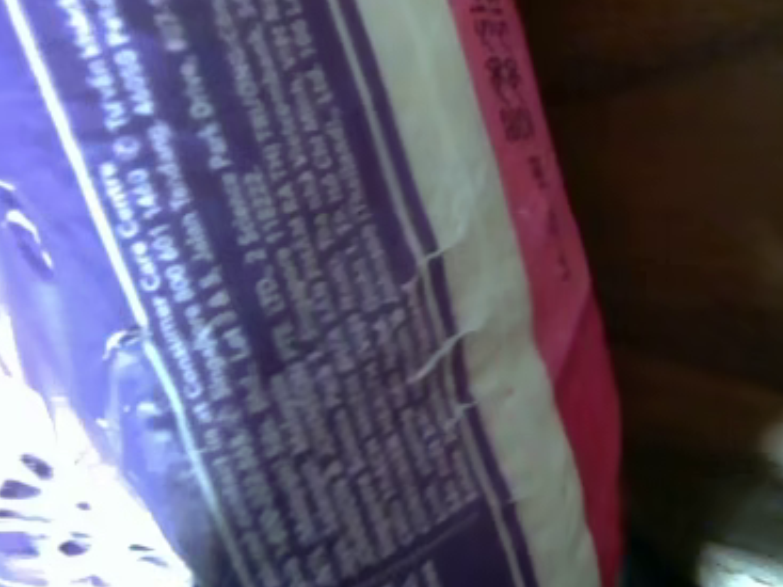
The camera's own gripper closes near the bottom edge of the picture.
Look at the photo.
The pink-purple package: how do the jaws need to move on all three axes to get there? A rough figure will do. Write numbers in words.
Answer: Left: two centimetres / up: five centimetres / back: two centimetres.
